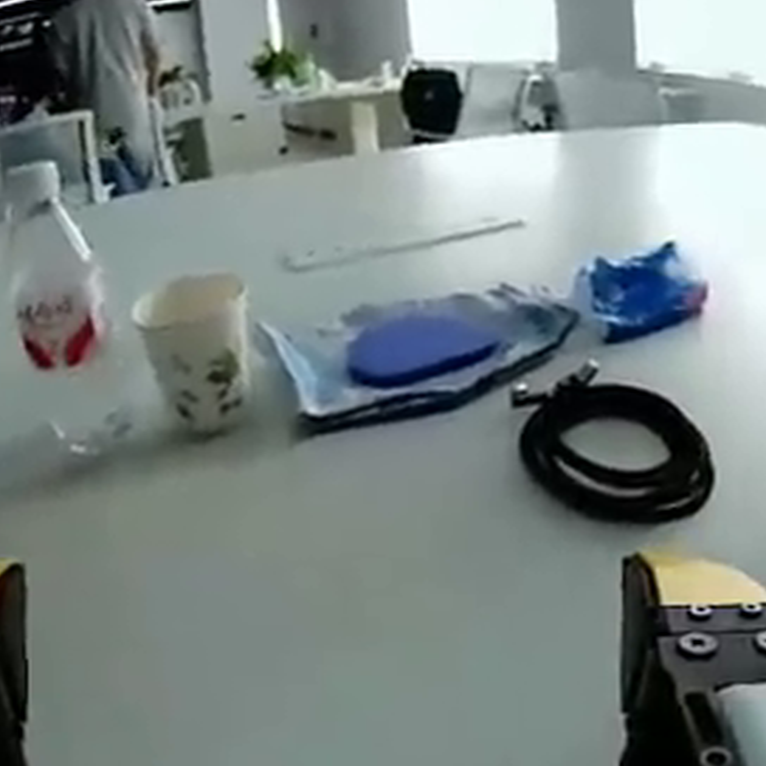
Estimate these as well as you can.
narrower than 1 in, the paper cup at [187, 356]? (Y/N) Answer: N
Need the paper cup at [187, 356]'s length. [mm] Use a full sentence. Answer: The longest visible dimension of the paper cup at [187, 356] is 99 mm.
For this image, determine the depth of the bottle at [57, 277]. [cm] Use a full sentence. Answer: From the viewpoint of this photo, the bottle at [57, 277] is 30.9 cm away.
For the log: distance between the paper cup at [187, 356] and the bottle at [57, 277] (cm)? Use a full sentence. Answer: The paper cup at [187, 356] and the bottle at [57, 277] are 8.5 cm apart.
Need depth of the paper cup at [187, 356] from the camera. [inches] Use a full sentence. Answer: The distance between the lens and the paper cup at [187, 356] is 12.9 in.
